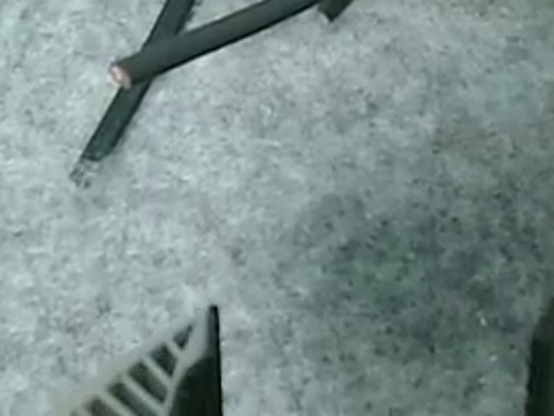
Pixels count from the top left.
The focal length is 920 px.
Query: From the camera, how far is the surface at (13, 65)?
Result: Looking through the camera, the surface at (13, 65) is about 14.8 cm away.
Query: For this image, determine the depth of the surface at (400, 380).
Result: The distance from the camera to the surface at (400, 380) comes out to 13.7 cm.
Query: Length of the straight line joining the surface at (13, 65) and the surface at (29, 139)?
Result: The real-world distance between the surface at (13, 65) and the surface at (29, 139) is approximately 1.2 cm.
